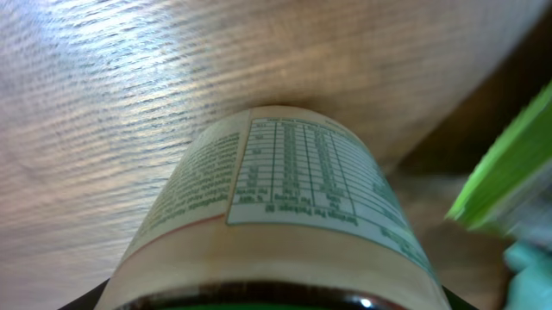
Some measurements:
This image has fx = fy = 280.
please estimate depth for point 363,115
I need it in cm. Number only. 8.9
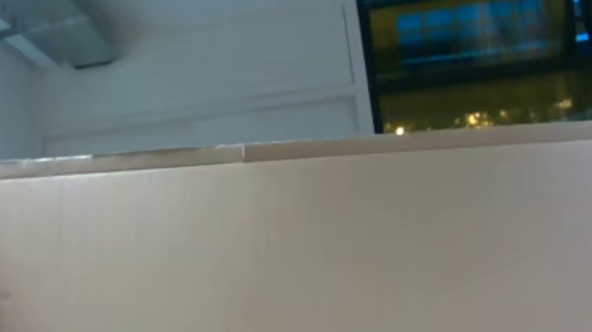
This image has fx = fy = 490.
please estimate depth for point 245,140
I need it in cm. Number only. 281.1
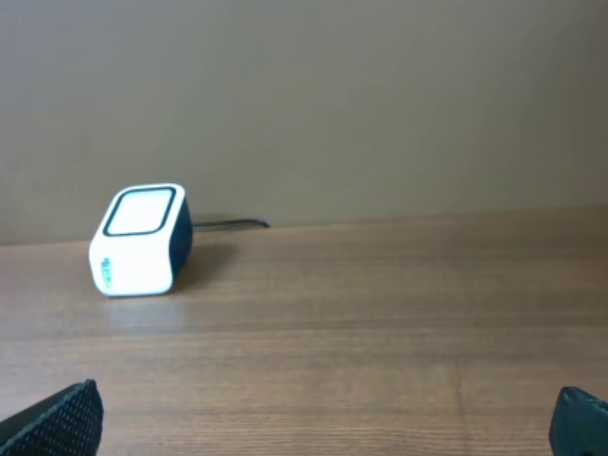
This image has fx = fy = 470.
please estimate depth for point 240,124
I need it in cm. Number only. 59.1
